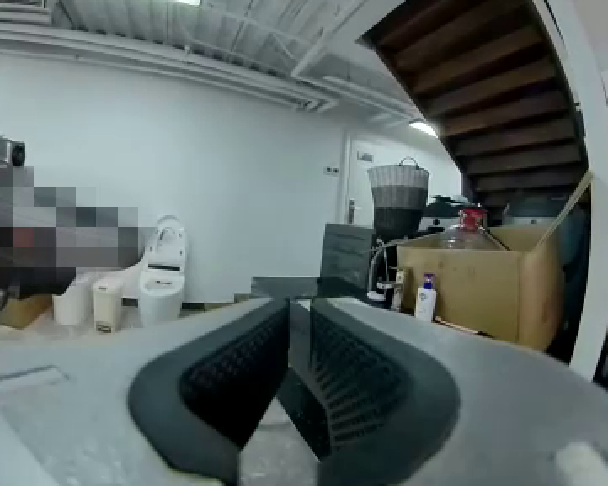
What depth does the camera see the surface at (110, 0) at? 1.31 meters
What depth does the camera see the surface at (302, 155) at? 3.06 meters
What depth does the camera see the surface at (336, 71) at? 2.38 meters
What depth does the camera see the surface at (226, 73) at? 2.12 meters
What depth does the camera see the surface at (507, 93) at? 1.45 meters
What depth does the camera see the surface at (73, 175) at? 1.97 meters
